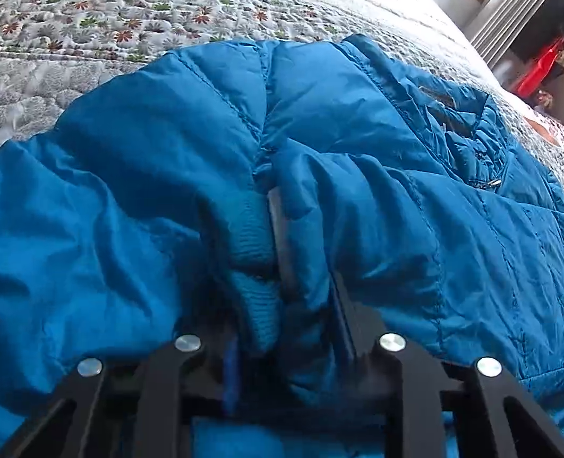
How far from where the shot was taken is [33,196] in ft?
0.286

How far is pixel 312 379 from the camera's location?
9.3cm

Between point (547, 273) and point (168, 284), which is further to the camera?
point (547, 273)

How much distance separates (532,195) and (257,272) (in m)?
0.279

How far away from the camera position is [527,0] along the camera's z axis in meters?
1.113

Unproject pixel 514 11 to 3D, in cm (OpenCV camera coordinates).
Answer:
(134.9, -122.6, 120.2)

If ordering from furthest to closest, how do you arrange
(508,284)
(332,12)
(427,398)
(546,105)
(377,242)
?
(546,105) → (332,12) → (508,284) → (377,242) → (427,398)

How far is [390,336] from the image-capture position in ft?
0.255

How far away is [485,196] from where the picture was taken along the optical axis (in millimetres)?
170

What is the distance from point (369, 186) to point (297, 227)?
0.137 feet

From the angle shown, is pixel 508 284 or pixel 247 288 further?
pixel 508 284

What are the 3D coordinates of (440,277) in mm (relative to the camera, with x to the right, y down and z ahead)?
(66, 21, 125)

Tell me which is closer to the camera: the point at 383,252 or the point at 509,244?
the point at 383,252

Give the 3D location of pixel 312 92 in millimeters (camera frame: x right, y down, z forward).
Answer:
(16, -74, 166)

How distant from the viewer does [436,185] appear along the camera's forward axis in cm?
14.3

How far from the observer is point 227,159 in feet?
0.434

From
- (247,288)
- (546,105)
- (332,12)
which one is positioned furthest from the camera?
(546,105)

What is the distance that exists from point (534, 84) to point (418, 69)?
2.088m

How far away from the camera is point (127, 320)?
0.275 feet

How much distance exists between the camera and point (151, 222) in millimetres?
113

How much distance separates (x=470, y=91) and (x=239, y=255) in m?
0.313

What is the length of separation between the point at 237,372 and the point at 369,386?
33mm
